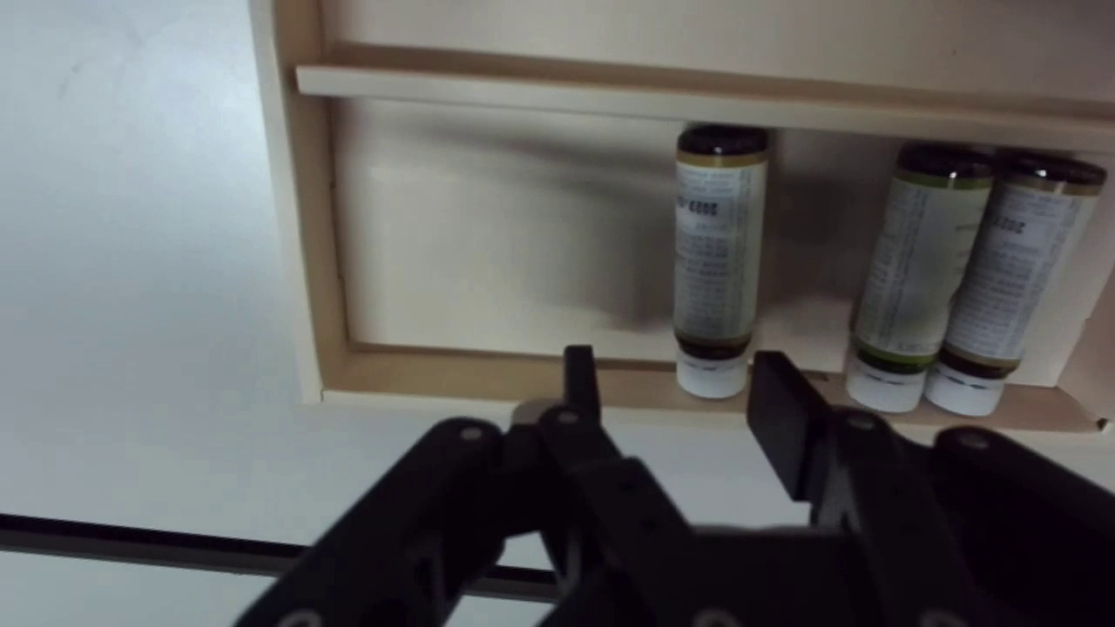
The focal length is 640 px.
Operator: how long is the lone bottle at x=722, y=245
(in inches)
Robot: 3.2 in
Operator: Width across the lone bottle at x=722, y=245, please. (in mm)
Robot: 24 mm
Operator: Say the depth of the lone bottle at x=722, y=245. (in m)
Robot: 0.175 m
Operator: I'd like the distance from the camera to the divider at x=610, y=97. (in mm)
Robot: 159 mm
